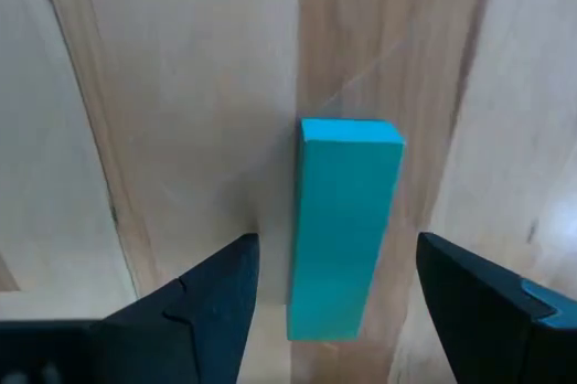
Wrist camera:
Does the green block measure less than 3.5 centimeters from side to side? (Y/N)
Y
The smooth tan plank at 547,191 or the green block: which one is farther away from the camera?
the smooth tan plank
